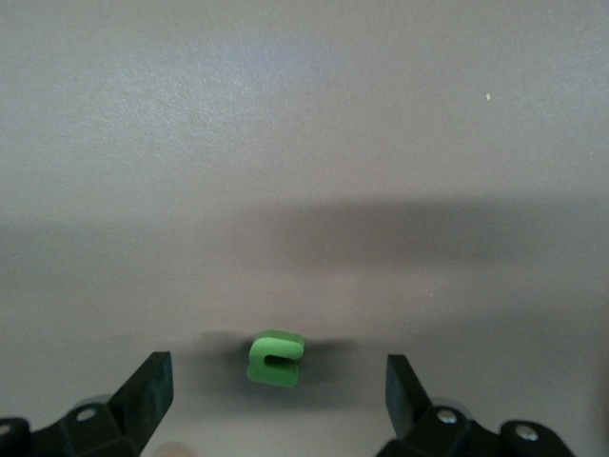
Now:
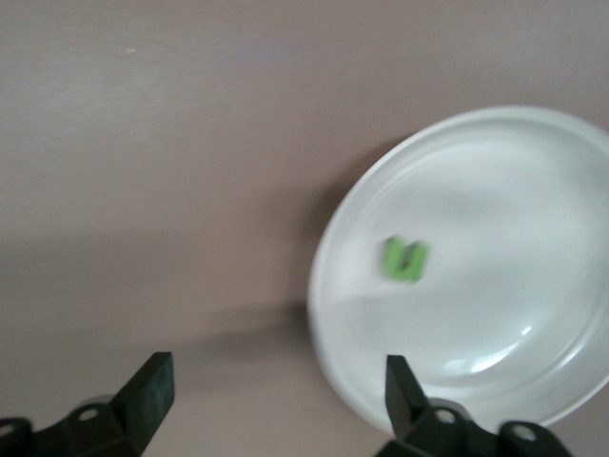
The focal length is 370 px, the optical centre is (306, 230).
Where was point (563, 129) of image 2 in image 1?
out of view
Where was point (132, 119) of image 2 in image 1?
[470, 178]
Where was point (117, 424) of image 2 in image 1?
on the gripper
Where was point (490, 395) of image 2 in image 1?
out of view
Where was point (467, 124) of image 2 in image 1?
out of view
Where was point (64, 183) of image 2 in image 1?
[367, 247]
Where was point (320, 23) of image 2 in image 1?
out of view
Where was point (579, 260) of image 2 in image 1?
out of view
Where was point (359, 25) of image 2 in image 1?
out of view
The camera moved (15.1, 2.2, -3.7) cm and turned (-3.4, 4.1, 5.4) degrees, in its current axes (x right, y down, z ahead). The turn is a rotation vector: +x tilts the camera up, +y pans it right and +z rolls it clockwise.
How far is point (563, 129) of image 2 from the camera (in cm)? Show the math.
In image 1: out of view, so can't triangulate
Estimated depth ≈ 18.6 cm
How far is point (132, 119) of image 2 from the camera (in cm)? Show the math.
In image 1: (470, 178)
Lens distortion: small
Corrected for the turn = (470, 178) rotated by (3.4, -4.1, -5.4) degrees = (434, 143)
Shift in x = 434 - 132 = 302 px
Pixels from centre = 434 - 306 = 128 px
Depth = (focal length × move right - pixels from centre × move ahead) / shift = (370 × 15.1 - 128 × (-3.7)) / 302 = (5587 - (-473.6)) / 302 = 6060.6 / 302 = 20.1 cm
